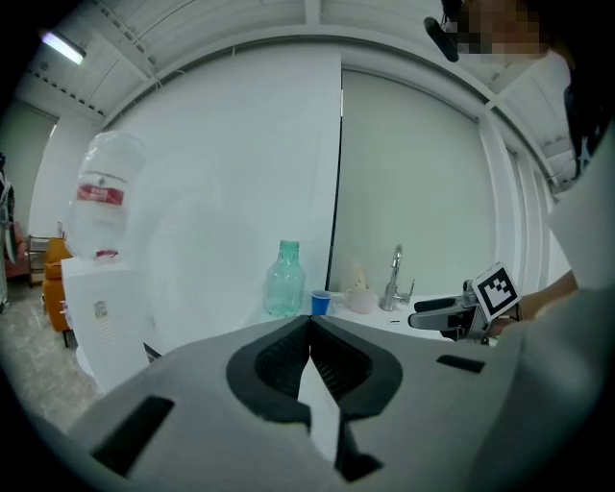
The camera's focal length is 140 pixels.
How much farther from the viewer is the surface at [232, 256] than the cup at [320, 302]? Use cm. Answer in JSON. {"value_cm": 14.0}
